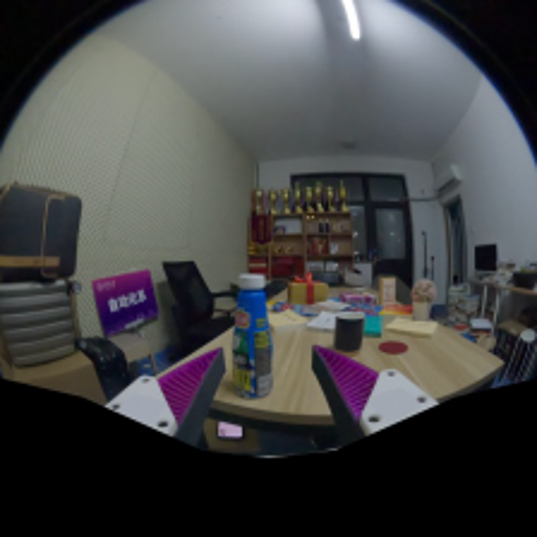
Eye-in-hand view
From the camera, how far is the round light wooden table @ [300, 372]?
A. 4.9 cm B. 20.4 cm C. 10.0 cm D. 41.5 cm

D

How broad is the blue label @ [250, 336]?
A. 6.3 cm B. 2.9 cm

A

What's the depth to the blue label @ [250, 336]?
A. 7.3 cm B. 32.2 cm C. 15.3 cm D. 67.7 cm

B

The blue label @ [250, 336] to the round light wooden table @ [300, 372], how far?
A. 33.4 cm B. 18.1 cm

B

